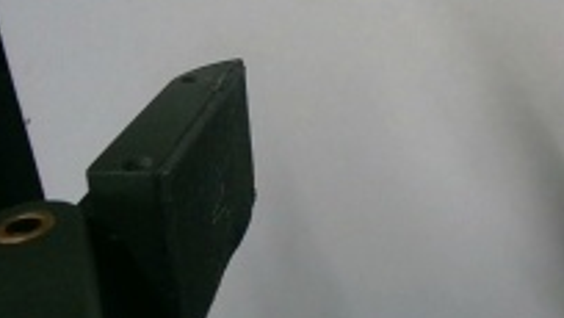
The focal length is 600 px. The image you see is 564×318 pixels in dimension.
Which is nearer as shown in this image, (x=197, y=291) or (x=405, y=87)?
(x=197, y=291)

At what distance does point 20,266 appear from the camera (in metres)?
0.07

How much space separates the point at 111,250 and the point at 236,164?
0.03 meters

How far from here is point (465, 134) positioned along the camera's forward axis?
14.3 centimetres

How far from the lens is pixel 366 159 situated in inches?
6.07

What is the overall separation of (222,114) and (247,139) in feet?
0.04

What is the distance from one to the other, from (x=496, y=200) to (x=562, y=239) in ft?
0.06

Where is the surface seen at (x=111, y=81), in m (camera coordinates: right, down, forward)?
(-0.053, -0.025, 0.204)

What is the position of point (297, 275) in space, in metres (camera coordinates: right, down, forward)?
(0.005, 0.029, 0.154)

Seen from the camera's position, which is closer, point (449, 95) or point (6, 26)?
point (449, 95)

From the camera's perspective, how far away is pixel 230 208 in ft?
0.32

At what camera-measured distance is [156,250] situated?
0.255 ft

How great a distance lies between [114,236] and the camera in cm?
7.8

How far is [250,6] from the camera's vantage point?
0.613 ft

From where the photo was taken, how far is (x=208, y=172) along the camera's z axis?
0.09 m

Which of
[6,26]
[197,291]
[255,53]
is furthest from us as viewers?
[6,26]

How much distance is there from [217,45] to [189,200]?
0.376 feet

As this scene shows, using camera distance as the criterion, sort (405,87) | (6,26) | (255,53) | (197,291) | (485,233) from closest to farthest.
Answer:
(197,291) < (485,233) < (405,87) < (255,53) < (6,26)

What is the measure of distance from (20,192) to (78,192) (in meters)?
0.03

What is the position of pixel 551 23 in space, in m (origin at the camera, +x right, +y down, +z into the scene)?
(0.068, -0.034, 0.140)

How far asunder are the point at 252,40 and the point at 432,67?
0.06 m

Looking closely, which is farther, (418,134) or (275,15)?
(275,15)

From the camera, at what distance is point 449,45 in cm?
15.2
